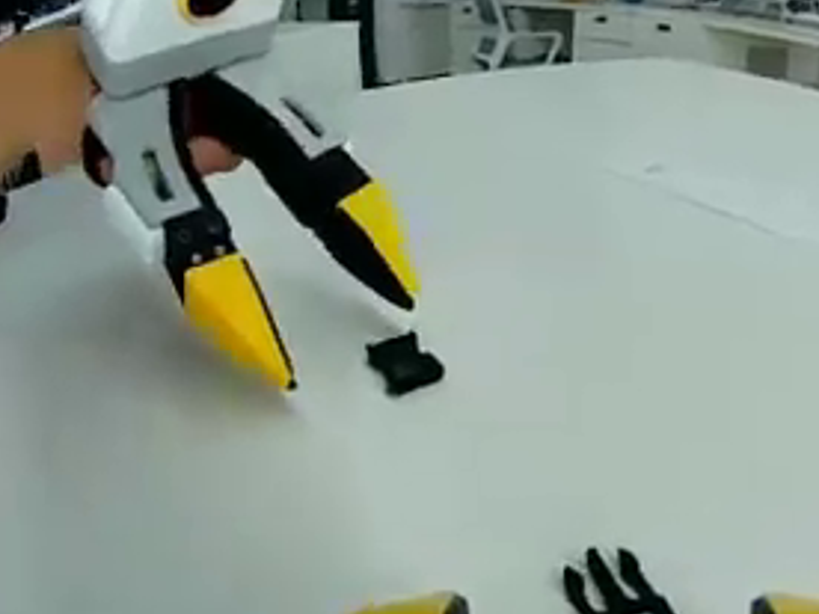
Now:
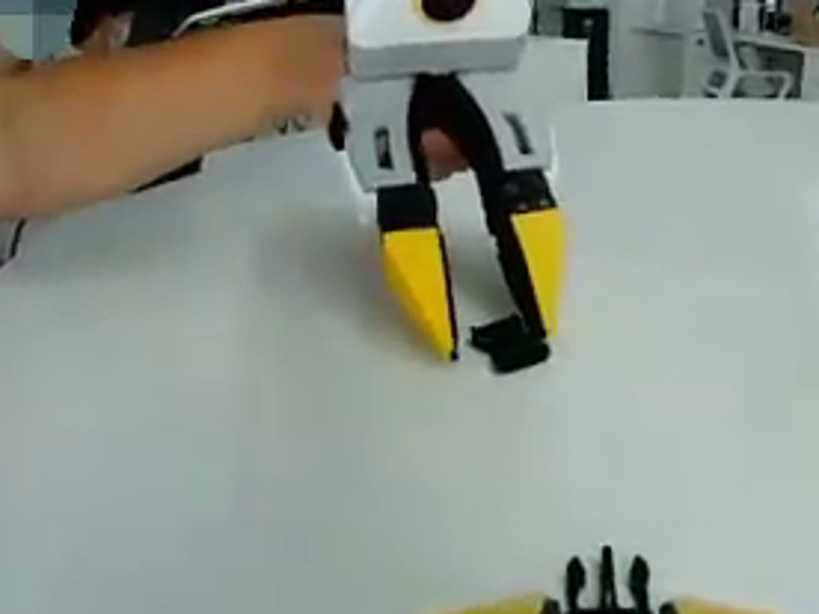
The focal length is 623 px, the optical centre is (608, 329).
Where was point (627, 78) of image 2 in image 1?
[395, 55]
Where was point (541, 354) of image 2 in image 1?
[435, 365]
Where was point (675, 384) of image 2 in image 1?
[562, 378]
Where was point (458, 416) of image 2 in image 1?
[361, 455]
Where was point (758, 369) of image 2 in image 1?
[635, 348]
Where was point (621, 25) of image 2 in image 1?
[387, 1]
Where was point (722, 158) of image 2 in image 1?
[526, 132]
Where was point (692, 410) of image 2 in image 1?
[590, 402]
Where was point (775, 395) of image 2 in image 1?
[661, 372]
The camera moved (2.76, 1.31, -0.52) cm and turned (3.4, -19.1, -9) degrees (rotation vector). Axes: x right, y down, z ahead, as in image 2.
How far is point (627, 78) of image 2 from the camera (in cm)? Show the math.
Same point in image 1: (395, 55)
Lens distortion: too large to triangulate
Estimated depth ≈ 451.1 cm
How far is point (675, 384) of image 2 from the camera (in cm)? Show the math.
Same point in image 1: (562, 378)
Lens distortion: small
Corrected for the turn = (562, 378) rotated by (-3.4, 19.1, 9) degrees = (762, 426)
Disparity in x = 762 - 675 = 87 px
Pixels from centre = 762 - 608 = 154 px
Depth = (focal length * move right - pixels from centre * move ahead) / disparity = (623 * 2.76 - 154 * (-0.52)) / 87 = (1719.48 - (-80.08)) / 87 = 1799.56 / 87 = 20.7 cm
